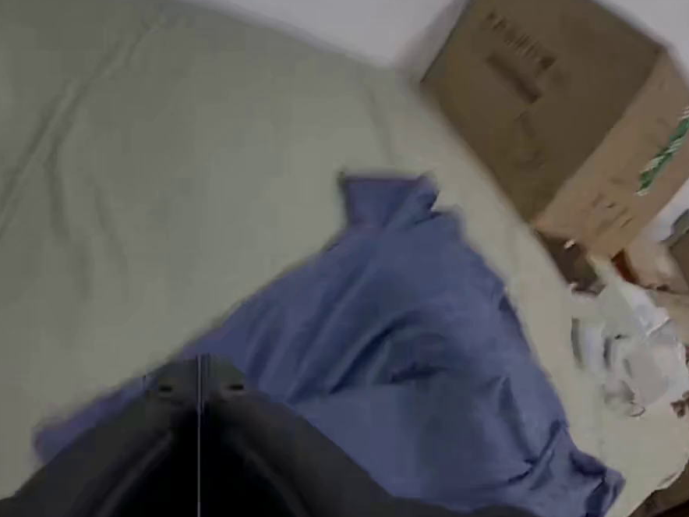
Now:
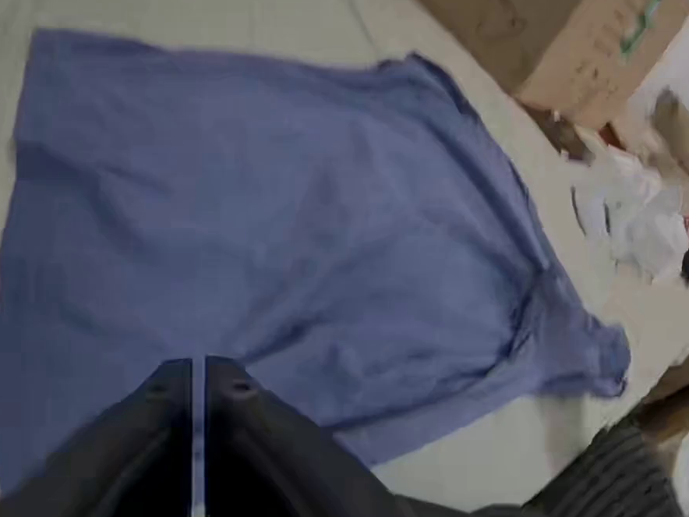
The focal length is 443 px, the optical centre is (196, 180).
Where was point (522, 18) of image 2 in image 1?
[543, 149]
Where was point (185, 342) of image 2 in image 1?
hidden
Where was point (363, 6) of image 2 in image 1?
[385, 129]
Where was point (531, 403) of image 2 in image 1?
out of view
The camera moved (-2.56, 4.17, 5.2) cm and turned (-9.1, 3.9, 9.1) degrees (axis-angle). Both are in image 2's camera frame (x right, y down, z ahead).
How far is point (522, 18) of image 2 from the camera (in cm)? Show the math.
In image 1: (543, 149)
Lens distortion: too large to triangulate
Depth by eye: about 74.7 cm
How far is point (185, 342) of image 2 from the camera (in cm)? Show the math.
In image 1: hidden, so can't triangulate
Depth by eye: about 24.4 cm
